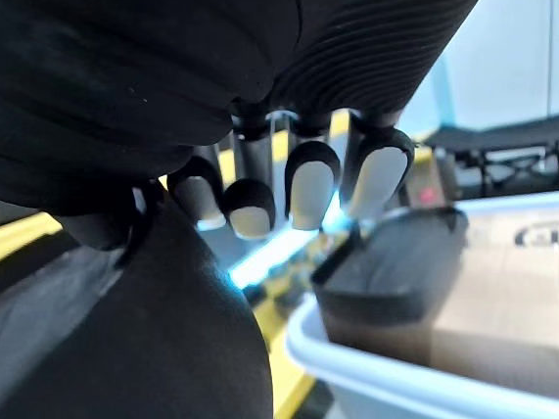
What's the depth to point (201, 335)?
3.4 inches
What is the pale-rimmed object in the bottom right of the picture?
It is a white plastic bin or tub with things inside it.
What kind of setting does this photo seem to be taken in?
It looks like an indoor workspace with black and yellow markings or equipment in the background.
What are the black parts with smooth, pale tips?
Fingers of a robot hand
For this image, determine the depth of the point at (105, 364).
2.6 inches
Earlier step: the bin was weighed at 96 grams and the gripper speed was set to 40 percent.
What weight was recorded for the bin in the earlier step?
96 grams
